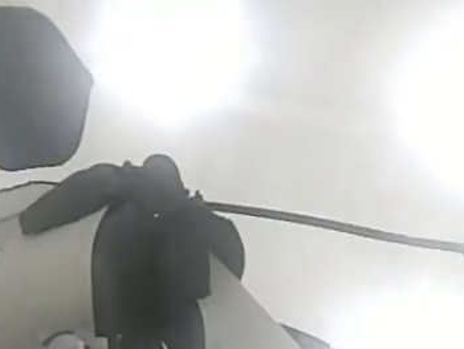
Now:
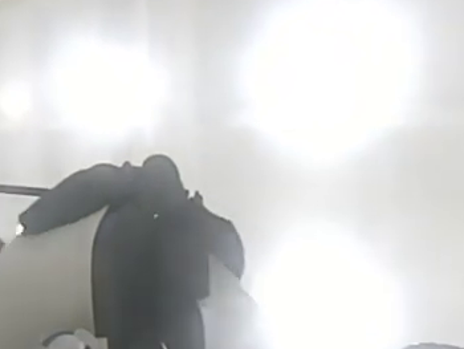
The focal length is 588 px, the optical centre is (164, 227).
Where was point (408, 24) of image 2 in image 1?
[264, 15]
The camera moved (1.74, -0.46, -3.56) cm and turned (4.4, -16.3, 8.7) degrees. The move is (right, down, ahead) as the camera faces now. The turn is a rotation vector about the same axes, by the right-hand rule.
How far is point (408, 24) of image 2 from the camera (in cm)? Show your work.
Match in image 1: (264, 15)
Lens distortion: small
Corrected for the turn = (264, 15) rotated by (-4.4, 16.3, -8.7) degrees = (411, 23)
Parallax in x = 411 - 408 = 3 px, too small to triangulate
Estimated depth ≈ 605.0 cm
